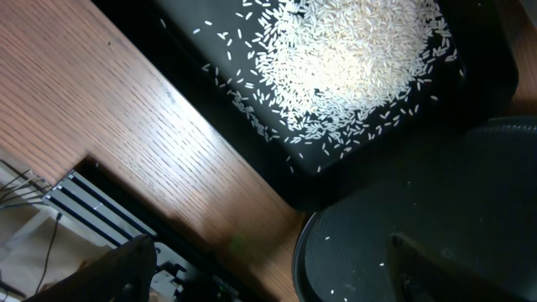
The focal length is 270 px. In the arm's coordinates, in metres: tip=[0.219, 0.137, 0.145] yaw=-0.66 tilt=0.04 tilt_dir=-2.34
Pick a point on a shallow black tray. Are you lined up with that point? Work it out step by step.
Shallow black tray: pixel (476, 96)
Where the gripper would land: (272, 104)
Offset right in the picture ≈ 0.168 m
Offset up in the picture ≈ 0.012 m
Picture right, in the arm's axes = (cos(yaw), sin(yaw)) = (cos(-0.66), sin(-0.66)) = (0.790, -0.613)
Picture up, in the arm's axes = (-sin(yaw), cos(yaw)) = (0.613, 0.790)
Move = offset right × picture right + offset up × picture up = 0.168 × (0.790, -0.613) + 0.012 × (0.613, 0.790) = (0.140, -0.094) m
Target = tip + move = (0.219, 0.137) + (0.140, -0.094) = (0.359, 0.043) m
Length of the move = √(0.140² + (-0.094)²) = 0.169 m
Lined up (within 0.02 m)? 0.169 ≥ 0.02, so no
